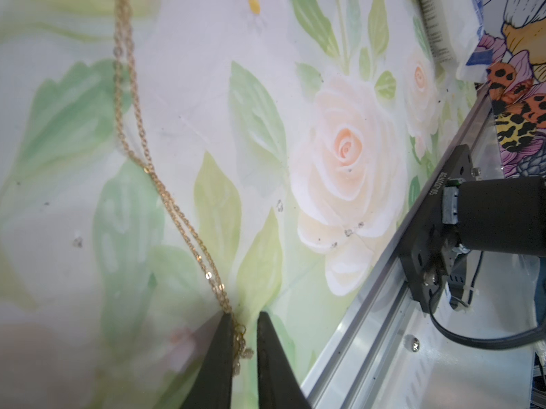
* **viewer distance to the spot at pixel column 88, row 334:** 67 mm.
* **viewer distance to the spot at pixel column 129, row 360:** 74 mm.
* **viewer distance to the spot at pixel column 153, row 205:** 80 mm.
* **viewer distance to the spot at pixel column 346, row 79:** 162 mm.
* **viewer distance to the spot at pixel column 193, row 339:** 88 mm.
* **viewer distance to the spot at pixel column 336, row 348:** 147 mm.
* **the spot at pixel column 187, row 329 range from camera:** 87 mm.
